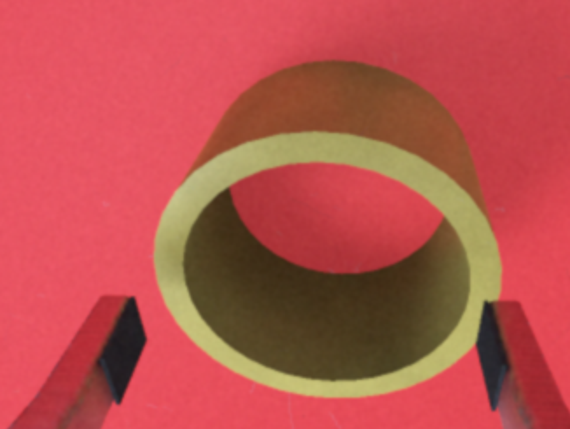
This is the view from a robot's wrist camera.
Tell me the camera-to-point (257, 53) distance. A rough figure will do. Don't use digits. One hundred fifty-eight millimetres
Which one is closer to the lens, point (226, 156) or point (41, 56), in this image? Point (226, 156)
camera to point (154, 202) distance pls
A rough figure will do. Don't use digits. One hundred ninety-seven millimetres
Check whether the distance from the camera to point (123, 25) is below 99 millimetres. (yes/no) No
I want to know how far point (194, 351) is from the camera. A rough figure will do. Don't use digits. Two hundred forty-one millimetres
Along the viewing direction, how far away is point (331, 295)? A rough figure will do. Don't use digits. One hundred ninety-four millimetres
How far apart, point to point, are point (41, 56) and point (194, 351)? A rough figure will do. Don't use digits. One hundred thirty-three millimetres
